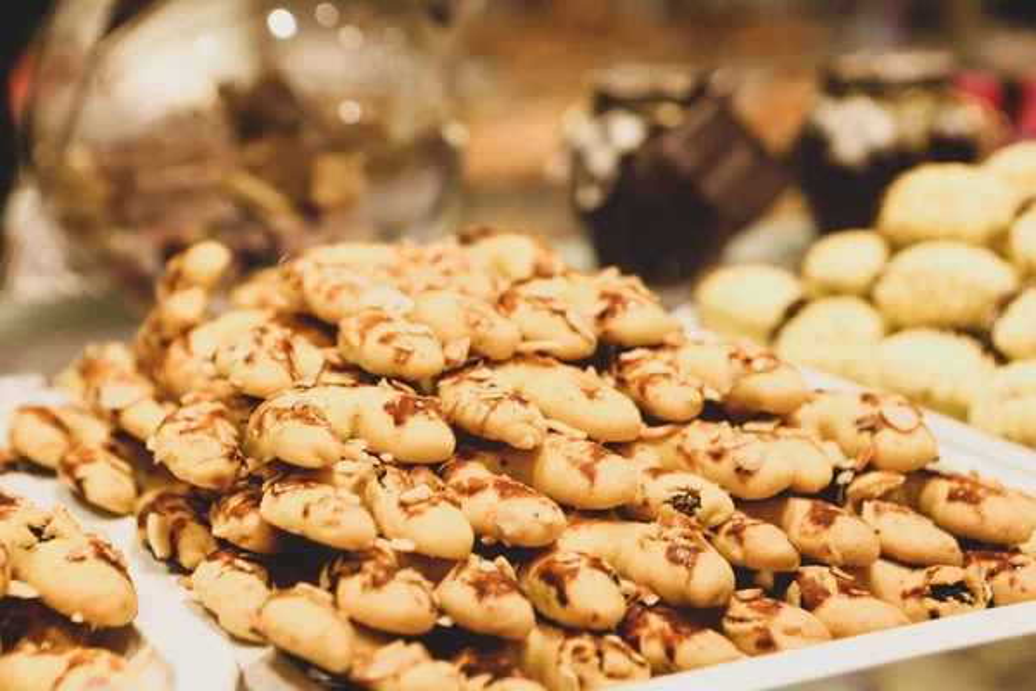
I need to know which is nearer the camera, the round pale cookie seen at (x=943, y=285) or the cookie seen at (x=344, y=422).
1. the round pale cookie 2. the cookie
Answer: 2
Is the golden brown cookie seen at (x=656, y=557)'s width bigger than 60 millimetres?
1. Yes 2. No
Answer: 2
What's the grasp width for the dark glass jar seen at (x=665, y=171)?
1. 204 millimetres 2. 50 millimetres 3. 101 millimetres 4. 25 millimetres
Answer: 3
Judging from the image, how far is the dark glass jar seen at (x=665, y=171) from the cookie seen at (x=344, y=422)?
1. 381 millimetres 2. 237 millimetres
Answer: 1
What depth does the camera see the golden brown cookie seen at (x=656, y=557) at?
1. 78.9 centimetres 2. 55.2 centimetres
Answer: 2
